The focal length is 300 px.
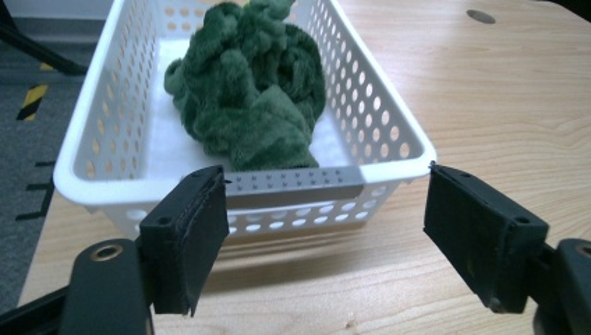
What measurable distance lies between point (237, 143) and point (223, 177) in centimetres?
8.1

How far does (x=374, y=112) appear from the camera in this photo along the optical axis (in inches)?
7.92

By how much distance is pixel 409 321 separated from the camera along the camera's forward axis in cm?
17.1

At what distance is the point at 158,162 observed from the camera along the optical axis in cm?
21.6

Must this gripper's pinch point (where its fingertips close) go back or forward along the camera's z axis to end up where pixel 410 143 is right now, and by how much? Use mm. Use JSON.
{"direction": "forward", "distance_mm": 55}

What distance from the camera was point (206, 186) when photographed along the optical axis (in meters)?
0.084

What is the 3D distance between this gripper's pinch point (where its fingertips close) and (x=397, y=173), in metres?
0.049

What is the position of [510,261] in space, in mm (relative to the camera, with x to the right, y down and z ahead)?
(49, 22, 68)

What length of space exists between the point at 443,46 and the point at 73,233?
1.478 feet

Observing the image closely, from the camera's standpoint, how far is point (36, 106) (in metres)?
1.020

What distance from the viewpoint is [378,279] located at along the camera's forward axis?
185mm

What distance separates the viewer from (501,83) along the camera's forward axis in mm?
365

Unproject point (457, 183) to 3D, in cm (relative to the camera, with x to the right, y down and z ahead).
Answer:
(4.7, 0.5, 8.6)

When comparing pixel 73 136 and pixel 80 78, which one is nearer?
pixel 73 136

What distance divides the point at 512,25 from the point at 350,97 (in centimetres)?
44.8

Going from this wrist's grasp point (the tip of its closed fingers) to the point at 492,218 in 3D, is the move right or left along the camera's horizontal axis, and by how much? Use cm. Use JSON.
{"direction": "right", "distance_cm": 3.7}

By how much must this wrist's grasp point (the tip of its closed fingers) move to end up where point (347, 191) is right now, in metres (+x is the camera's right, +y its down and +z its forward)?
(0.014, 0.005, 0.026)

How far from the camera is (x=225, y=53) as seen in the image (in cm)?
17.3

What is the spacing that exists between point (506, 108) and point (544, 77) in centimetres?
12.3

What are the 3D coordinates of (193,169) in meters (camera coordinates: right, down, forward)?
(-0.072, 0.002, 0.215)

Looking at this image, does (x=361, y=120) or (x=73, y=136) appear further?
(x=361, y=120)

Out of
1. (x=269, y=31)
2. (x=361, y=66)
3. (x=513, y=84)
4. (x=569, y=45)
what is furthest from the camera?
(x=569, y=45)

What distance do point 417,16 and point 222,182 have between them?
0.484 meters

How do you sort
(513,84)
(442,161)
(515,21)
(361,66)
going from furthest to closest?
1. (515,21)
2. (513,84)
3. (442,161)
4. (361,66)

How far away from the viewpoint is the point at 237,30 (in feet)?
0.593

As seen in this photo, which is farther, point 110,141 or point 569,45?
point 569,45

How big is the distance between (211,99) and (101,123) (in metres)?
0.058
